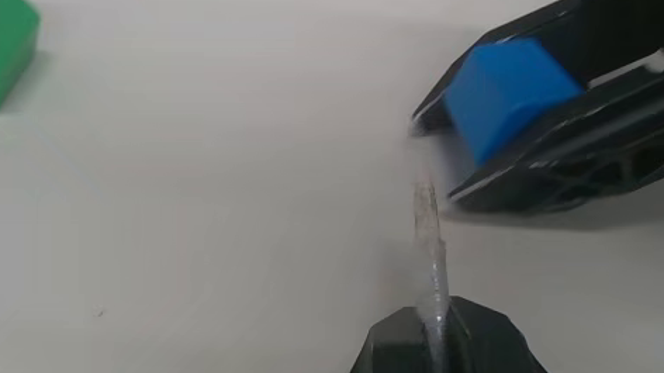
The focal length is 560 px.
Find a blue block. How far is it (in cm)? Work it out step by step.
Pixel: (507, 82)
Edge pixels: (454, 123), (549, 54)
Apparent size = √((549 - 454)² + (123 - 54)²) = 117 px
Actual size ≈ 2.9 cm
Distance from the camera = focal length · actual size / apparent size = 560 · 2.9 / 117 = 13.9 cm
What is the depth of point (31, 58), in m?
0.169
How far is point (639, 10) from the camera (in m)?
0.154
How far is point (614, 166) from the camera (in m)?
0.125
